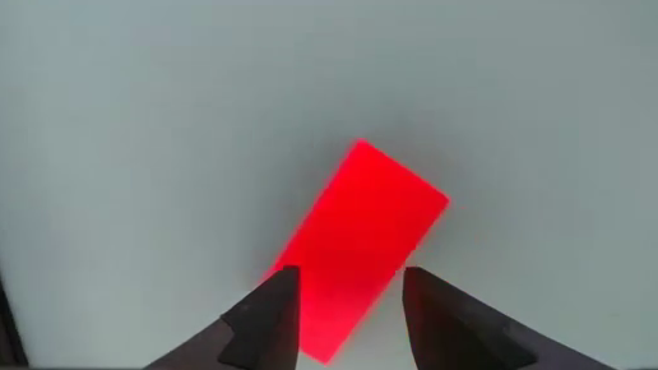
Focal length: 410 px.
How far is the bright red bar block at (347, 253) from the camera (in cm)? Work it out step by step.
Real span ≈ 2.8 cm
Opposite edges: (302, 222), (387, 282)
Apparent span = √((387 − 302)² + (282 − 222)²) = 104 px
Depth = focal length × real span / apparent span = 410 × 2.8 / 104 = 11.0 cm
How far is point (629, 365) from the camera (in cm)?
12.5
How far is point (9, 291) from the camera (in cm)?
13.3
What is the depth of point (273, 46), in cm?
11.3
